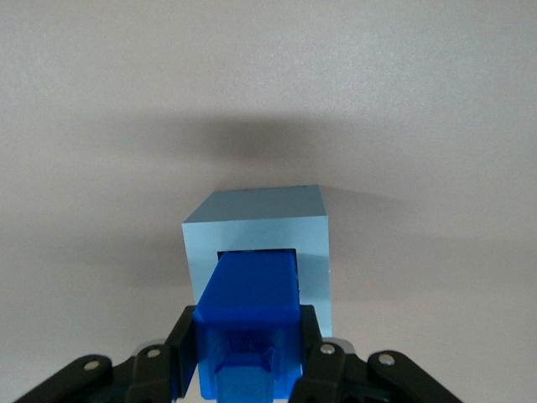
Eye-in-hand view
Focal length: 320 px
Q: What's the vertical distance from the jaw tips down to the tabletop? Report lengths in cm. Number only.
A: 13.0
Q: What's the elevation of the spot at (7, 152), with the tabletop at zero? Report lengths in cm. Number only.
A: 0.0
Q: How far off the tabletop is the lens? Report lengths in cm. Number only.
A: 26.3
